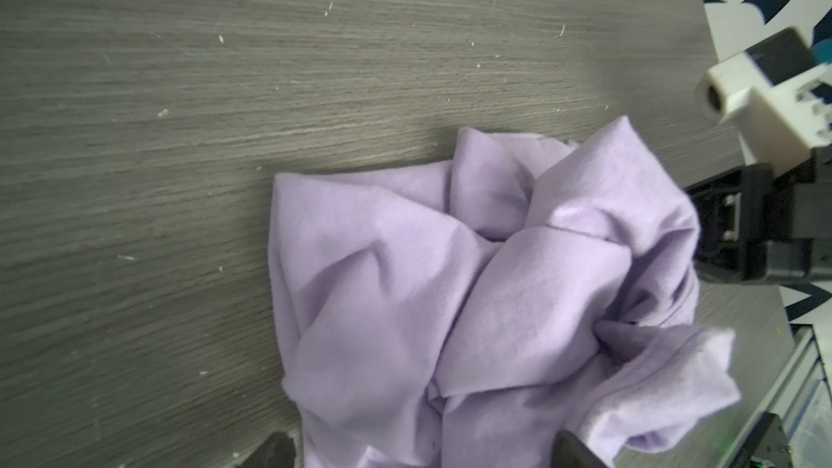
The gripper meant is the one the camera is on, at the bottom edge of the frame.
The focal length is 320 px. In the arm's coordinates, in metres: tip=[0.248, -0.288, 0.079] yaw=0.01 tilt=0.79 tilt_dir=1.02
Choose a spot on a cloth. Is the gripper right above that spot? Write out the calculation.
Cloth: pixel (469, 318)
Going straight down, the gripper lands at: (373, 428)
Error right in the picture: about 0.034 m
Error up in the picture: about 0.039 m
Picture right, in the arm's axes = (cos(yaw), sin(yaw)) = (cos(0.01), sin(0.01)) = (1.000, 0.010)
Picture up, in the arm's axes = (-sin(yaw), cos(yaw)) = (-0.010, 1.000)
Move = error right * picture right + error up * picture up = 0.034 * (1.000, 0.010) + 0.039 * (-0.010, 1.000) = (0.034, 0.039) m
Target = tip + move = (0.248, -0.288) + (0.034, 0.039) = (0.282, -0.249) m
Distance to move = sqrt(0.034^2 + 0.039^2) = 0.052 m
Lined up (within 0.02 m)? 0.052 >= 0.02, so no
